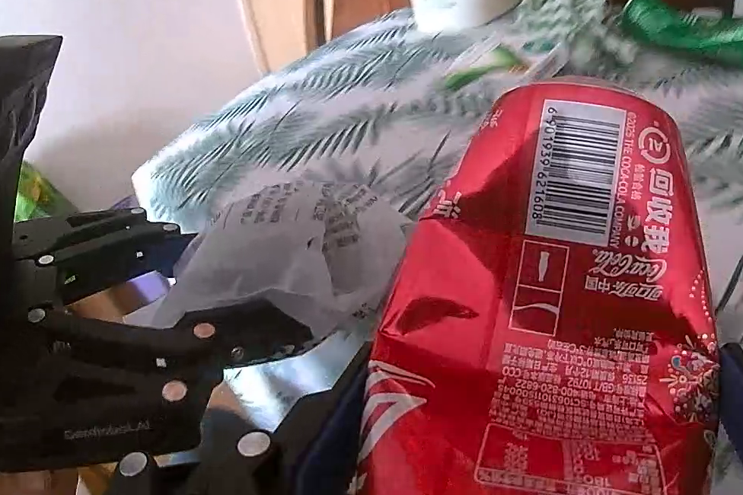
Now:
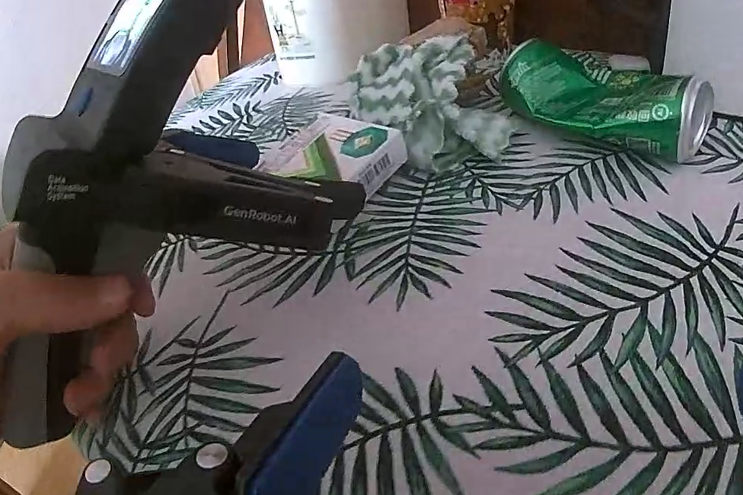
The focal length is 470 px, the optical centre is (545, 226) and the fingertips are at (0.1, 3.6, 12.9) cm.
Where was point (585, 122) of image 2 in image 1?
[688, 42]
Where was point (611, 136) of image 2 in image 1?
[708, 51]
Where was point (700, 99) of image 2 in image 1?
out of view
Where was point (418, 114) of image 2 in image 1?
[575, 32]
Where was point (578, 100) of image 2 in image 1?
[680, 32]
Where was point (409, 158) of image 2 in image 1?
[569, 61]
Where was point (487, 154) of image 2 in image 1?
[623, 61]
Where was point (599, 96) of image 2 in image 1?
[695, 28]
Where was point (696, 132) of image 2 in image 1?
out of view
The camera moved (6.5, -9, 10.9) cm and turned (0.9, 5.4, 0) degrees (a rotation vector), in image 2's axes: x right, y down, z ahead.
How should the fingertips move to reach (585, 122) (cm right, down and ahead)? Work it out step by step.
In image 1: (688, 42)
Lens distortion: too large to triangulate
Estimated depth ≈ 27.3 cm
Right of the camera ≈ 2.3 cm
Down from the camera ≈ -6.2 cm
Offset = (right, down, depth) − fingertips = (2.3, -6.2, 27.3) − (0.1, 3.6, 12.9) = (2.2, -9.8, 14.4) cm
Would closing now pinch that exact spot? no
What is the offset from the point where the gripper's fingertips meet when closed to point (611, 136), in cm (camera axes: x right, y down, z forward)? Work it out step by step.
In image 1: (708, 51)
Lens distortion: too large to triangulate
Estimated depth ≈ 26.9 cm
Right of the camera ≈ 3.9 cm
Down from the camera ≈ -5.3 cm
Offset = (right, down, depth) − fingertips = (3.9, -5.3, 26.9) − (0.1, 3.6, 12.9) = (3.8, -8.9, 14.0) cm
Would closing now pinch that exact spot? no
